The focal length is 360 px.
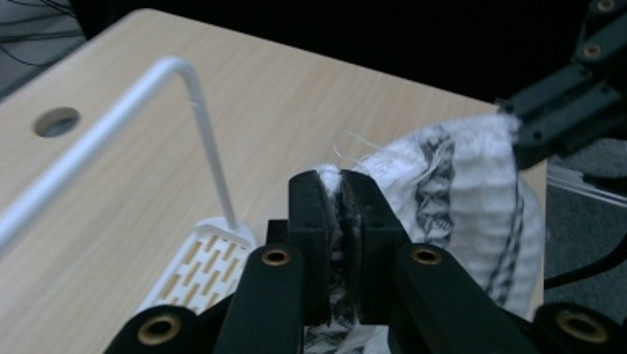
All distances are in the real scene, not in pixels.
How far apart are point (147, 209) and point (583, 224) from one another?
1.264 meters

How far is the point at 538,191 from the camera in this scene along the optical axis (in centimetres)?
36.6

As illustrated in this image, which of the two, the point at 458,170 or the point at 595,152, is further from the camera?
the point at 595,152

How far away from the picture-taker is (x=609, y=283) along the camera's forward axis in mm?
1013

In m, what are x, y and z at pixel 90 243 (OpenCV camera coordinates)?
(-0.195, 0.058, 0.301)

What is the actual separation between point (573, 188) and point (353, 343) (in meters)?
1.357

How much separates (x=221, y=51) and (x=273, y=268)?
0.475 metres

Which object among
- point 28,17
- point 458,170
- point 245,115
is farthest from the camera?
point 28,17

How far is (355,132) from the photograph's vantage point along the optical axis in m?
0.403

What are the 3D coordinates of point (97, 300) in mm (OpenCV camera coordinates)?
(-171, 98, 272)

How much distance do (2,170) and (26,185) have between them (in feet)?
0.123

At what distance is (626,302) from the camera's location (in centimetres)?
98.1

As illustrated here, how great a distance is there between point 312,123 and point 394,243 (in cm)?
34.3

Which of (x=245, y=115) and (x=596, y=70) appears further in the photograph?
(x=245, y=115)

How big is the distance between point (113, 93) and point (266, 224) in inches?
10.44

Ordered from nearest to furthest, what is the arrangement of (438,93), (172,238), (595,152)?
1. (172,238)
2. (438,93)
3. (595,152)

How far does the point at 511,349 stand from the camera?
0.153 ft

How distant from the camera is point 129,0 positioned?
1.218 meters

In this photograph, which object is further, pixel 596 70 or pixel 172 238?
pixel 172 238

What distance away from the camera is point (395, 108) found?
0.433 m

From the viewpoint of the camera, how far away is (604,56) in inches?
5.01

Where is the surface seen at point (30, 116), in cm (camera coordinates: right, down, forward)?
(-32.4, -6.9, 39.0)

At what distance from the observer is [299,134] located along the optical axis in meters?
0.397
